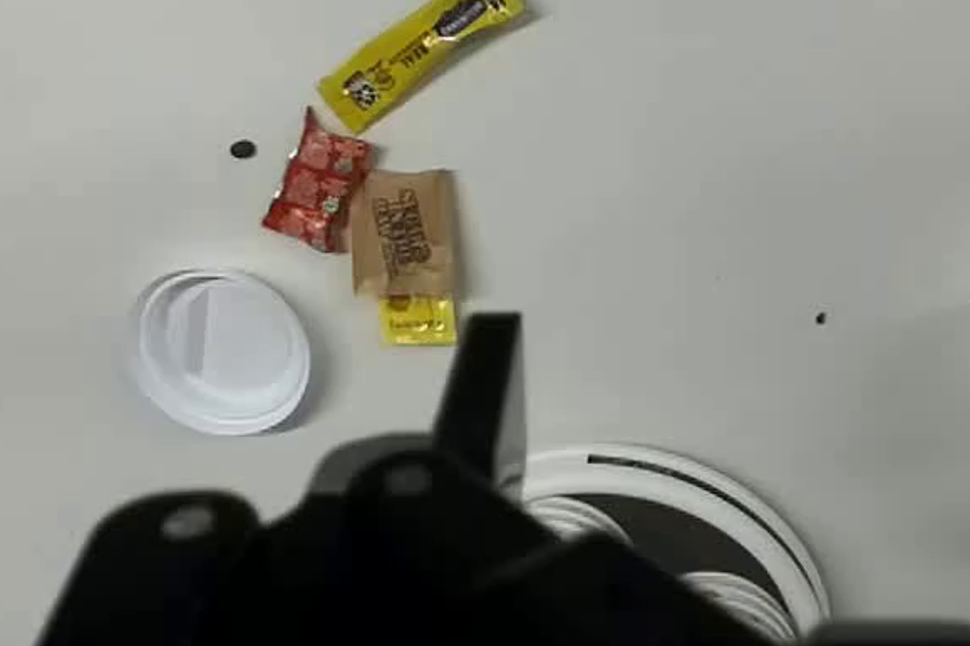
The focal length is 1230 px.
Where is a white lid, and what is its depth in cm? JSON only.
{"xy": [223, 350], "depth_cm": 62.2}
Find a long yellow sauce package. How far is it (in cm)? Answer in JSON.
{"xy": [423, 46], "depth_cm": 54.5}
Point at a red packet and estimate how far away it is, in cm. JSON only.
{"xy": [320, 188], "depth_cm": 57.7}
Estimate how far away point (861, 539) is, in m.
0.630
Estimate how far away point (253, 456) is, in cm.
65.0
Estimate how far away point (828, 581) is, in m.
0.642
